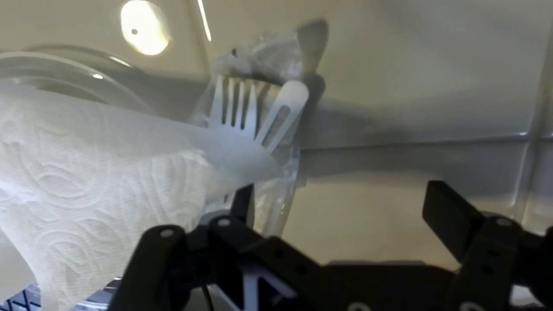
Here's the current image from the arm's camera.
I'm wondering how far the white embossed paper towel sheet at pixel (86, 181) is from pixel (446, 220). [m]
0.161
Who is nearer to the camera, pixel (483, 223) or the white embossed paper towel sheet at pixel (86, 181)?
pixel (483, 223)
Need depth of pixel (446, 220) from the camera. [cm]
13.8
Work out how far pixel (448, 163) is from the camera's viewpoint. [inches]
6.5
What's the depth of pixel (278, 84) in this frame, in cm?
15.6
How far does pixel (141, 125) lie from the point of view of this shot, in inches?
5.2
